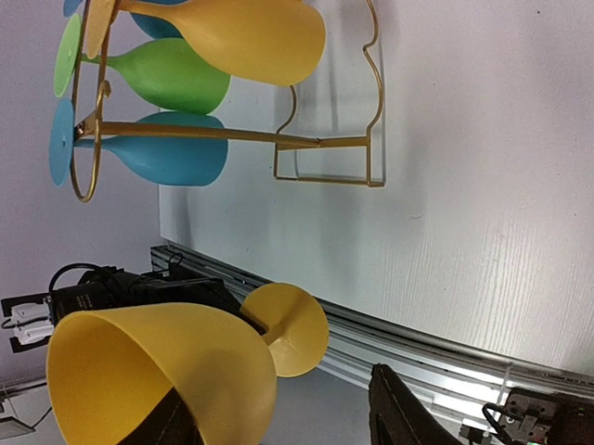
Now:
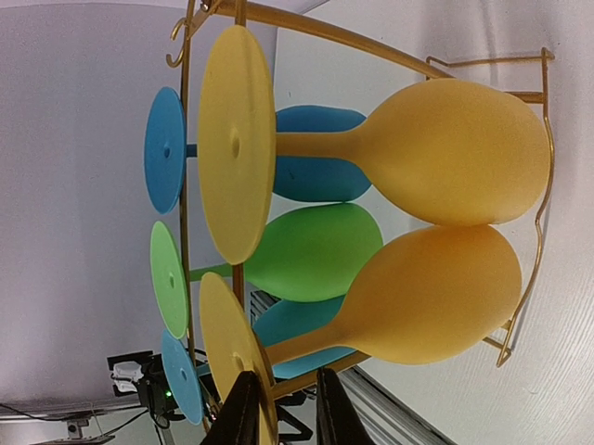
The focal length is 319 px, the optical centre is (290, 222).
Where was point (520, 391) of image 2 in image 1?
[406, 220]
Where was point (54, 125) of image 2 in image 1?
out of view
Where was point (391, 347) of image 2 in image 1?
[206, 12]
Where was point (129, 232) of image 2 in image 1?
[32, 184]
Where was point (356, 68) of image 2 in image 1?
hidden
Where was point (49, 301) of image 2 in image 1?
out of view
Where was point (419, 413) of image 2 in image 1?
[319, 295]
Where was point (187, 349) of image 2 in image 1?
[68, 108]
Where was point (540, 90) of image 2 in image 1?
out of view
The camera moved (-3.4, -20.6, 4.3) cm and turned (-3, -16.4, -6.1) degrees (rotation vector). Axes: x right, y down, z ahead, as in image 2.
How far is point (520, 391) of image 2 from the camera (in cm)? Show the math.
In image 1: (406, 220)
Lens distortion: too large to triangulate
Depth ≈ 28.1 cm
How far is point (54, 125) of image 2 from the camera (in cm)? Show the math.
In image 1: out of view, so can't triangulate
Depth ≈ 54.5 cm
